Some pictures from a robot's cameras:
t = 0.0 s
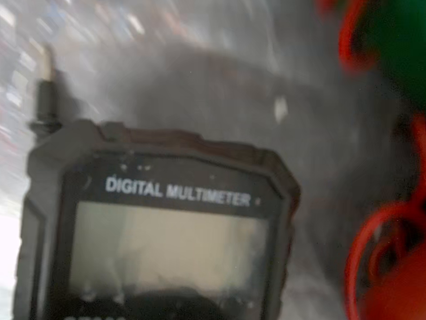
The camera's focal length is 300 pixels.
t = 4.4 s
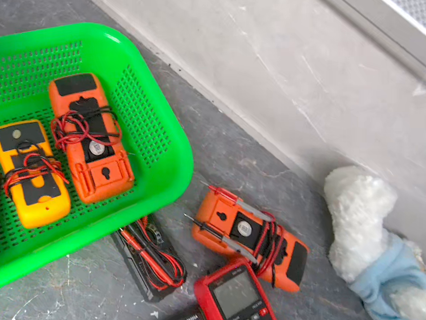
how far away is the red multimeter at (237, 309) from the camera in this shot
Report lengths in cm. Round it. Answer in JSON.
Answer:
{"result_cm": 40}
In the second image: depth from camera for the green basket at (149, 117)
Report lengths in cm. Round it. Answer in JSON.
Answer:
{"result_cm": 42}
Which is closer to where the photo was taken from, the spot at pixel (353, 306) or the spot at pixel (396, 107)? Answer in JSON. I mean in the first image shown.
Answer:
{"result": "spot at pixel (353, 306)"}
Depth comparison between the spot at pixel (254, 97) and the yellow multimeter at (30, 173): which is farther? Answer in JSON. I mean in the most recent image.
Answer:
{"result": "spot at pixel (254, 97)"}
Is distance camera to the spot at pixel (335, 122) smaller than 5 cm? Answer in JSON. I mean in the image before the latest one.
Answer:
{"result": false}
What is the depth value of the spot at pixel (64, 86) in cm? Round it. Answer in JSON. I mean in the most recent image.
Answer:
{"result_cm": 39}
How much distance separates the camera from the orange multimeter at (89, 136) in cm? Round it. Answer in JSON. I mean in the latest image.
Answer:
{"result_cm": 38}
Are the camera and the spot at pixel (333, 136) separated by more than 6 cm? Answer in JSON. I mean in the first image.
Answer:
{"result": true}
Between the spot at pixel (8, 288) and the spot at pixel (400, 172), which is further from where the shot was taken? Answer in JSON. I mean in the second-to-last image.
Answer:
{"result": "spot at pixel (400, 172)"}
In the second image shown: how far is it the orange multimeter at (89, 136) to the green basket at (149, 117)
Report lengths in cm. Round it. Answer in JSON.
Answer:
{"result_cm": 9}
